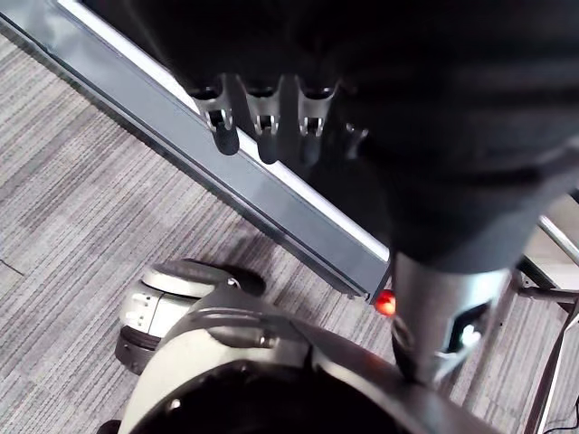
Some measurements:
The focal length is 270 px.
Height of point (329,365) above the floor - 0.51 m
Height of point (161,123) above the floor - 0.14 m
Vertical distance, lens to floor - 0.61 m
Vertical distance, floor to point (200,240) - 0.00 m
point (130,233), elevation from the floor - 0.00 m
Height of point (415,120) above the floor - 0.56 m
